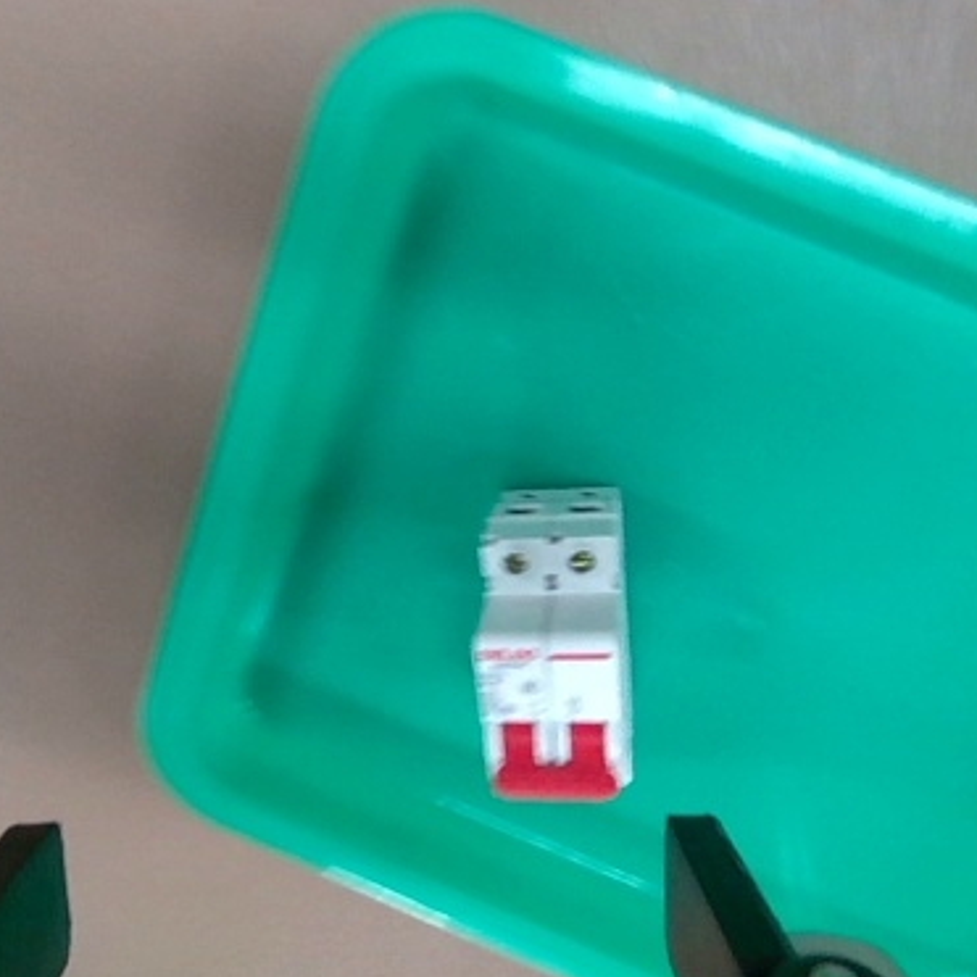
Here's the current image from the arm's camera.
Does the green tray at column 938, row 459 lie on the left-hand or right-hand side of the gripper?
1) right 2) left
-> 1
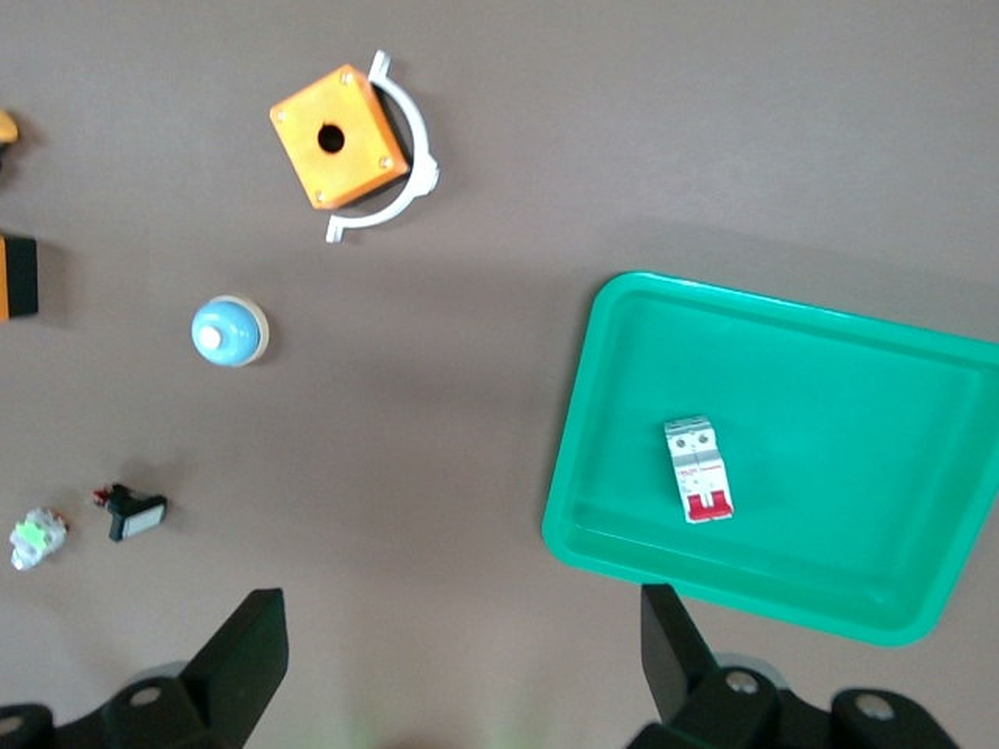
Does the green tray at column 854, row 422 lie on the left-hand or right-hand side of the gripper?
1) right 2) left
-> 1
